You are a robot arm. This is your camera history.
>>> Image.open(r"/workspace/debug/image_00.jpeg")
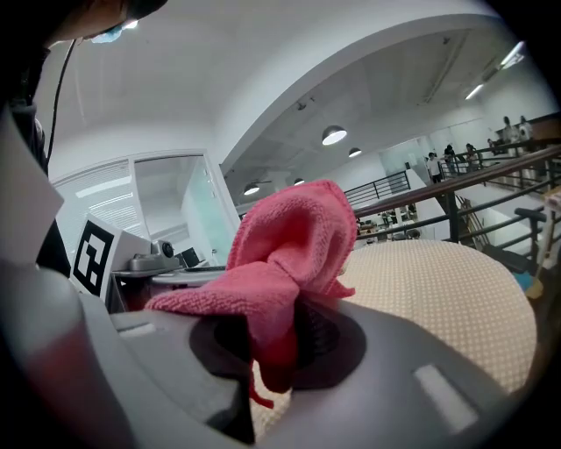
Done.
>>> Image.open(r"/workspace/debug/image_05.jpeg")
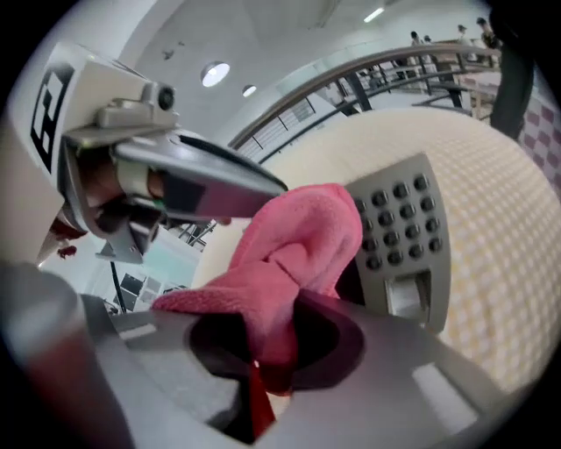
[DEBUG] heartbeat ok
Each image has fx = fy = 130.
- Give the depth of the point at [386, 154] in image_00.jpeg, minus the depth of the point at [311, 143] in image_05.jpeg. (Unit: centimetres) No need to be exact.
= 487
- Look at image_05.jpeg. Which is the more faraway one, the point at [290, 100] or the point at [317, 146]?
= point at [290, 100]
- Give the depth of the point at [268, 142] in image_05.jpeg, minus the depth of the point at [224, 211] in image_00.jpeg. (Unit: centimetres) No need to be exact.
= 510
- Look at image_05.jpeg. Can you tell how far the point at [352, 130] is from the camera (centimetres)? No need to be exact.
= 40
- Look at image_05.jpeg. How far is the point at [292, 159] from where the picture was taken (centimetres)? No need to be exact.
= 58
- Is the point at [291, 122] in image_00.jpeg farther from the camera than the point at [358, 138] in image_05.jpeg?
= Yes
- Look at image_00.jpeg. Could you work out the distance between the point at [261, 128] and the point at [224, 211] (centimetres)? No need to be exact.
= 129
